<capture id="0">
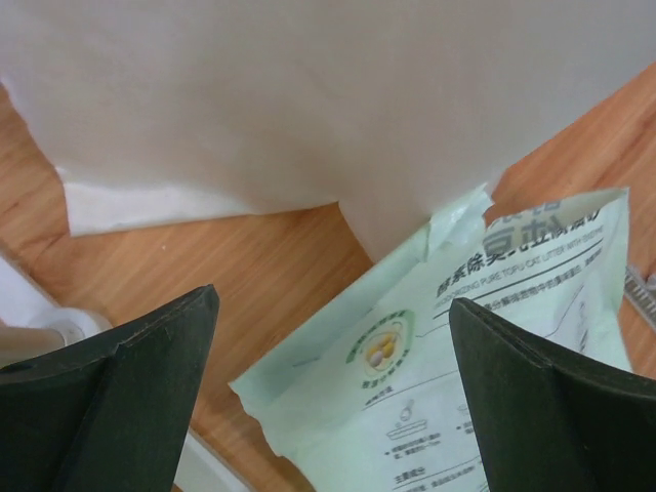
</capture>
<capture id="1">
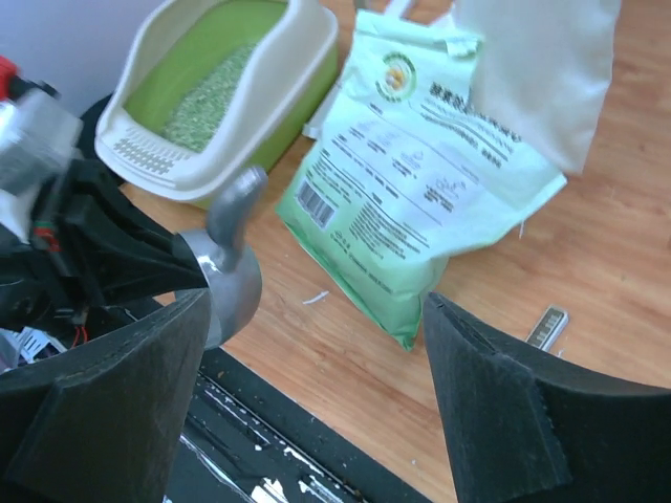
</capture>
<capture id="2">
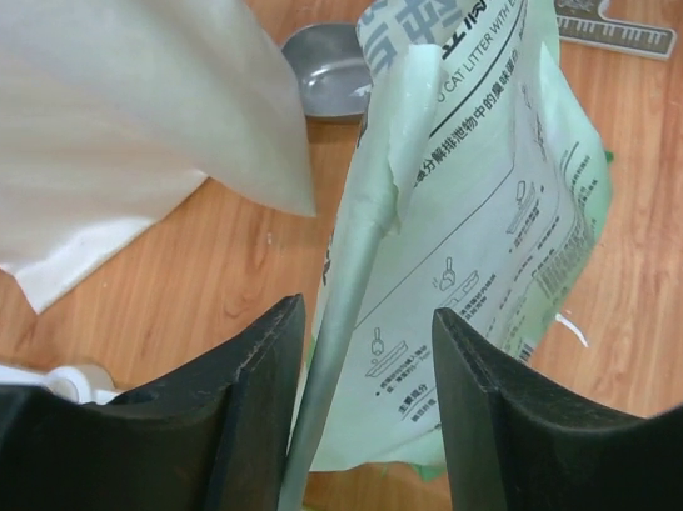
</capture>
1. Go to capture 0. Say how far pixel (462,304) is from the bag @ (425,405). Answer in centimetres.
11.9cm.
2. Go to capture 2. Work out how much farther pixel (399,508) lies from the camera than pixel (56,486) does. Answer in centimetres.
30.7cm.
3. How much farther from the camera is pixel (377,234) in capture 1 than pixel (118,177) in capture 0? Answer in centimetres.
11.1cm.
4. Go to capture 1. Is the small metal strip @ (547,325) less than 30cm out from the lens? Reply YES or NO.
NO.
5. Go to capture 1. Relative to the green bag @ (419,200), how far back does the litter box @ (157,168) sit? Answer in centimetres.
13.7cm.
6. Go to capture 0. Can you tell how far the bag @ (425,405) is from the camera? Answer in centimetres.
23.0cm.
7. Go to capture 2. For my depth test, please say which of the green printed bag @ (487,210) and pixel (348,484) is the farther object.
Pixel (348,484).
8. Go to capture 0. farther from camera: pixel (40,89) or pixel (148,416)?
Pixel (40,89).
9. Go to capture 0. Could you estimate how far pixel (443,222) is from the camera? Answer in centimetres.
18.0cm.
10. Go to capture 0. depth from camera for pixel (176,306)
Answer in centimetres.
11.8cm.
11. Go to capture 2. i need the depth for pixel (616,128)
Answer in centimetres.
34.7cm.
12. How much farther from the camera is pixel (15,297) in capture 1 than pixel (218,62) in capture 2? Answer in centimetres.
18.0cm.
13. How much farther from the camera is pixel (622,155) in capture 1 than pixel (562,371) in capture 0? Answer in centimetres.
38.4cm.
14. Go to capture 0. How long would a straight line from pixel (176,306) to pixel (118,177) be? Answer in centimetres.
22.1cm.
